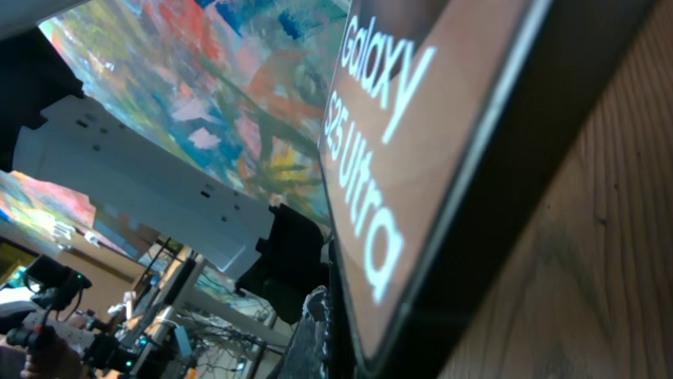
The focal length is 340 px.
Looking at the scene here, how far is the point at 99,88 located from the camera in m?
1.195

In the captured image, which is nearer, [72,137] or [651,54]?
[72,137]

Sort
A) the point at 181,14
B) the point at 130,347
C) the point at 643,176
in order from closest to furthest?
the point at 643,176 → the point at 181,14 → the point at 130,347

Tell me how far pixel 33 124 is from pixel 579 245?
41.7 cm

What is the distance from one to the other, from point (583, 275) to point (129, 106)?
139.8 centimetres

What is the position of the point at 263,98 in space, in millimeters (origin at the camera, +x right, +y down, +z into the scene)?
(-214, -266, 997)

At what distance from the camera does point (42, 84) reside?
0.261 metres

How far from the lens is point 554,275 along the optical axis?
263 millimetres

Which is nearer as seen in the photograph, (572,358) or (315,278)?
(572,358)

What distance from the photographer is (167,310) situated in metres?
1.263

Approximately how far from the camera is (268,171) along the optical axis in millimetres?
1280

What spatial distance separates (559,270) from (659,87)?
0.177 meters

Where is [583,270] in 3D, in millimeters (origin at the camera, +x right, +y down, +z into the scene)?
(180, 59, 249)

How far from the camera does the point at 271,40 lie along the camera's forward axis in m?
0.834

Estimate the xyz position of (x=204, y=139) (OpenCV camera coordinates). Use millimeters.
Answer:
(-485, -182, 1248)

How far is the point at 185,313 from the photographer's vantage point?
4.286 ft

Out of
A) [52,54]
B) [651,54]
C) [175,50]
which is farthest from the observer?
[175,50]

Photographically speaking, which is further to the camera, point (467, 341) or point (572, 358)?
point (467, 341)

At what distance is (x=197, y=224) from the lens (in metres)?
0.288

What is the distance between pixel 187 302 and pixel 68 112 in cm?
126.3

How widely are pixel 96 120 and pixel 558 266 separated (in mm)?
384

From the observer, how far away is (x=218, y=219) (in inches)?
11.69

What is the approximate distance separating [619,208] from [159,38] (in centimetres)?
107.6
